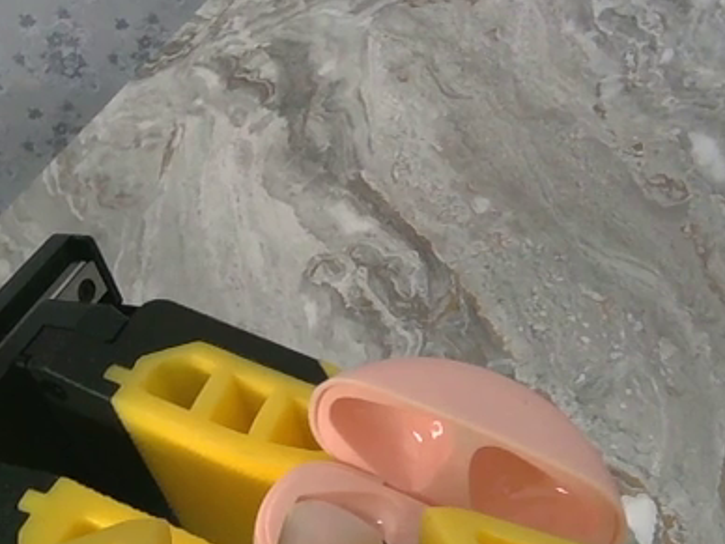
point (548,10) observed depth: 463 mm.
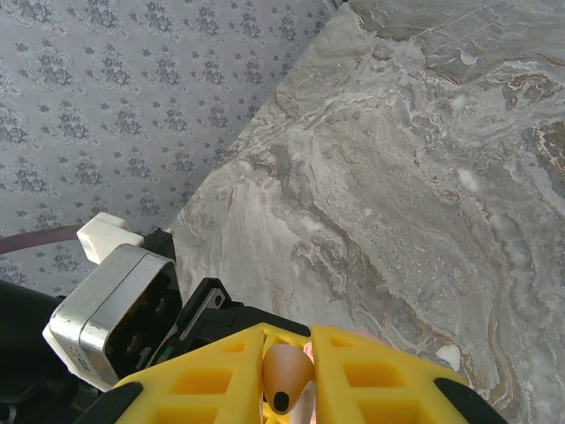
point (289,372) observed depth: 78 mm.
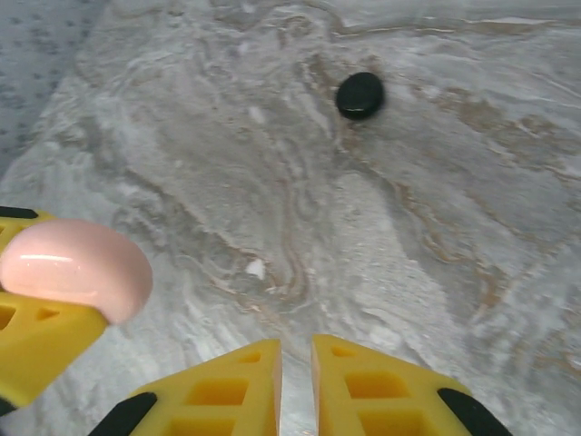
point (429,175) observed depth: 305 mm.
